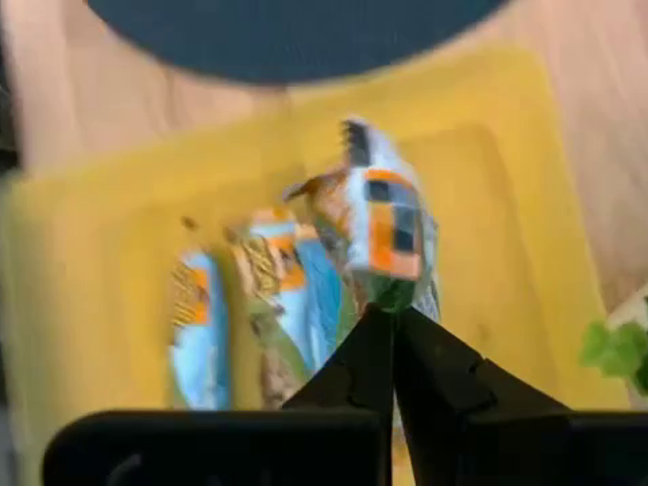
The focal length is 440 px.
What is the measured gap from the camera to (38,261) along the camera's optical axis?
280 mm

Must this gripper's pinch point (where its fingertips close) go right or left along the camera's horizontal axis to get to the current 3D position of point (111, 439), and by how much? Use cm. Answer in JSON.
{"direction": "left", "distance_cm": 3.4}

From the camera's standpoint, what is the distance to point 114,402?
264 mm

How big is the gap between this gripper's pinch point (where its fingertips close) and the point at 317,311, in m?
0.122

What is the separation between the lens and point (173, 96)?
0.272 meters

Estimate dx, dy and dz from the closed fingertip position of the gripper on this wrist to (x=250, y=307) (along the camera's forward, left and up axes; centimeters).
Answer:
(12.6, 5.5, -1.5)

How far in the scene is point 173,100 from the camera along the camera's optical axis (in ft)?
0.890

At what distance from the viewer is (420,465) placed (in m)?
0.079

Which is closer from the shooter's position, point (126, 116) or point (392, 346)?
point (392, 346)

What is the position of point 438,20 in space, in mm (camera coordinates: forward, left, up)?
(236, -63, 122)

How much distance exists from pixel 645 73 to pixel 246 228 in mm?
219

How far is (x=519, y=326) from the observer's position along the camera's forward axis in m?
0.215

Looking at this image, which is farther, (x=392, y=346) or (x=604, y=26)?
(x=604, y=26)

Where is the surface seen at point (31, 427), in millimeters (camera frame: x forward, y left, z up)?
(270, 176, -111)

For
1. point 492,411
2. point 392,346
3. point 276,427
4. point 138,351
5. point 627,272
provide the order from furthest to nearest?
point 138,351 > point 627,272 > point 392,346 > point 492,411 > point 276,427

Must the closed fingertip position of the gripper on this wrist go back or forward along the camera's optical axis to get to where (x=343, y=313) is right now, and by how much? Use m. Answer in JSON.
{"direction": "forward", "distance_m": 0.119}

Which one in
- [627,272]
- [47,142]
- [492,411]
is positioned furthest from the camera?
[47,142]

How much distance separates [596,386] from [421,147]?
5.83 inches

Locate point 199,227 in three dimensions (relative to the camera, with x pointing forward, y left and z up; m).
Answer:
(0.261, 0.073, 0.009)

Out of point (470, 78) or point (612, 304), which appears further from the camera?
point (470, 78)

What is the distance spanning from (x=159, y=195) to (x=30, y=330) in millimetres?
116

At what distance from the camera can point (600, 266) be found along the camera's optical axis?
0.208 metres

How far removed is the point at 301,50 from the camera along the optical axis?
0.253 meters

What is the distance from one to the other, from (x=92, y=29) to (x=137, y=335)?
198mm

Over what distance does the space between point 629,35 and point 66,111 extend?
331 mm

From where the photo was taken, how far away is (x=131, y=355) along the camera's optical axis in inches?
10.41
